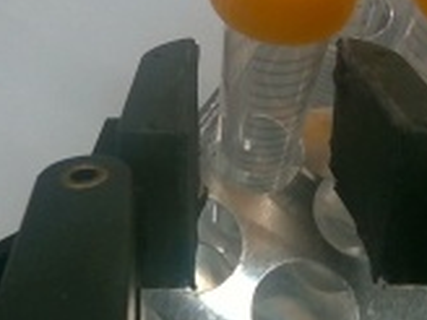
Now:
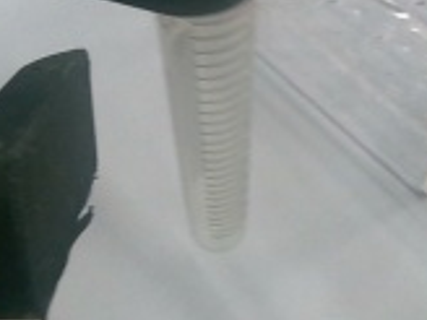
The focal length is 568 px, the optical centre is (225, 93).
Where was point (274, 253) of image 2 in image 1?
out of view
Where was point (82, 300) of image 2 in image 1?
out of view
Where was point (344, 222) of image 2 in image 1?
out of view
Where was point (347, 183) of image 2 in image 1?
out of view
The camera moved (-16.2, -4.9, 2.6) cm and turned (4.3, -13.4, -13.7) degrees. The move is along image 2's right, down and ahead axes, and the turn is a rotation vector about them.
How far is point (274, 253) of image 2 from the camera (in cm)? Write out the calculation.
Same point in image 1: out of view, so can't triangulate
Depth ≈ 19.1 cm
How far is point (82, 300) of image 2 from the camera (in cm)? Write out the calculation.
Same point in image 1: out of view, so can't triangulate
Depth ≈ 18.2 cm
